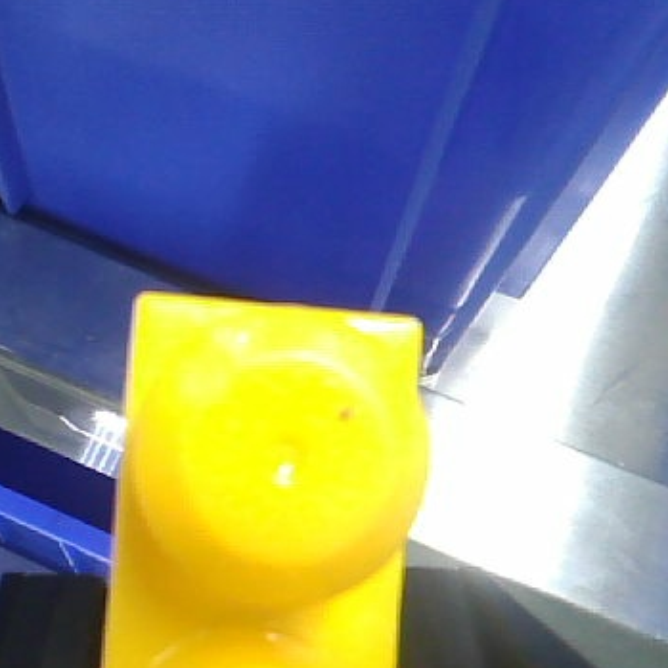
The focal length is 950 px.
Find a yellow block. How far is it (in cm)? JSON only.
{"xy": [270, 466], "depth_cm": 8.4}
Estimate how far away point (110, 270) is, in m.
0.25
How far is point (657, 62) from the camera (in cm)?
16.4
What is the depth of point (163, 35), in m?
0.19
